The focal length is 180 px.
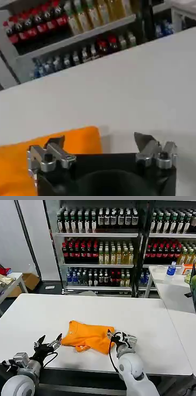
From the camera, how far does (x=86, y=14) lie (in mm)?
1171

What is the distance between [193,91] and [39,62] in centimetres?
142.4

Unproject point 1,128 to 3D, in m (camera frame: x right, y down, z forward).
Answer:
(-0.228, 0.073, 0.409)

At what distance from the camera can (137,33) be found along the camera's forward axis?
4.159ft

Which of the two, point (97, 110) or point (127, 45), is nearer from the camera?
point (97, 110)

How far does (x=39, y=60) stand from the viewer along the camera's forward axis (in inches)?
60.36

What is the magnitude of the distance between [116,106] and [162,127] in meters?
0.10

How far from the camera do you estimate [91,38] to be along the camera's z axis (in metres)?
1.43

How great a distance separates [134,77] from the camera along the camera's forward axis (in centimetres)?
40.1

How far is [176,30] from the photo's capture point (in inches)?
41.00

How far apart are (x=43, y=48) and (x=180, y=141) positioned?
1.17 meters

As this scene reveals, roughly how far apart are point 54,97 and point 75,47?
1.11 metres

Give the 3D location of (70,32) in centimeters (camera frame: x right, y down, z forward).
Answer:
(-19.8, -45.8, 124.5)

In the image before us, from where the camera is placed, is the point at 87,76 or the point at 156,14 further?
the point at 156,14

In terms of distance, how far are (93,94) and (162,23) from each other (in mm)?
1149

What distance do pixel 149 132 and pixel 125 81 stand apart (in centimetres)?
16.4

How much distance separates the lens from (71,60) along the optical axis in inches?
53.70

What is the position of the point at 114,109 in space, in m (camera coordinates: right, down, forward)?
(0.030, 0.022, 0.332)

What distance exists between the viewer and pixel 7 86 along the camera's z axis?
6.842 ft

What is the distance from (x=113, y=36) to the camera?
51.95 inches

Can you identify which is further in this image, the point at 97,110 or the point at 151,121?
the point at 97,110

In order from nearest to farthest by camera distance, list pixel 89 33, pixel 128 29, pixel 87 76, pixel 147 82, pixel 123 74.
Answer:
1. pixel 147 82
2. pixel 123 74
3. pixel 87 76
4. pixel 89 33
5. pixel 128 29

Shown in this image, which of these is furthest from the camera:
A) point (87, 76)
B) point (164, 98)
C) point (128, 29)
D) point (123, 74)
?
point (128, 29)
